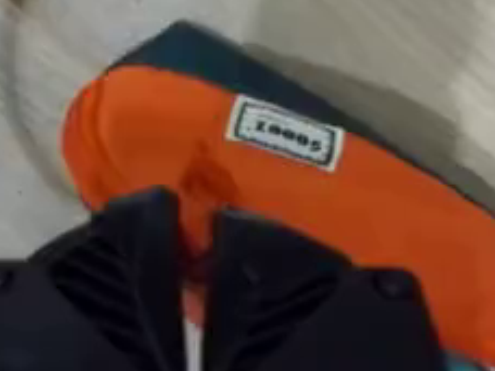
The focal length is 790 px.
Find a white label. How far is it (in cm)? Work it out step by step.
Position in the image: (261, 124)
Endpoints: (232, 116), (339, 150)
Size in the image = √((339 - 232)² + (150 - 116)²) = 112 px
Real size ≈ 3.6 cm
Distance from the camera = focal length · real size / size in the image = 790 · 3.6 / 112 = 25.4 cm
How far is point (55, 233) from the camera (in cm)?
32.1
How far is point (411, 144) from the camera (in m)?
0.29
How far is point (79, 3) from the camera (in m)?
0.29
